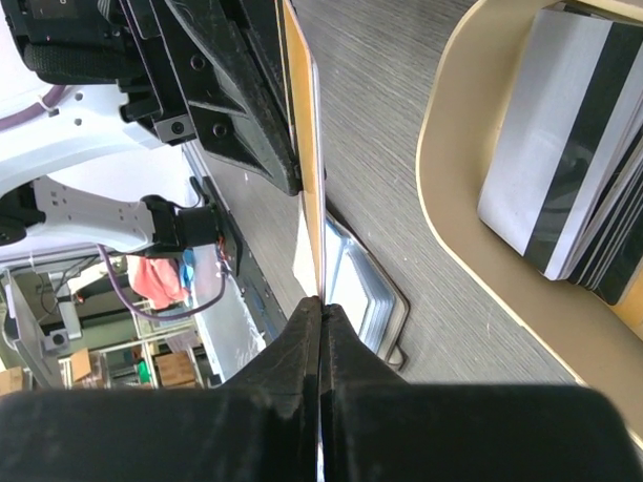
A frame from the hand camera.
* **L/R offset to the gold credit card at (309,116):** left by 0.3 cm
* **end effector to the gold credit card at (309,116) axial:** 3.9 cm
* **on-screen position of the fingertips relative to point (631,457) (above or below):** above
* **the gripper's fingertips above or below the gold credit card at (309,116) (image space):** below
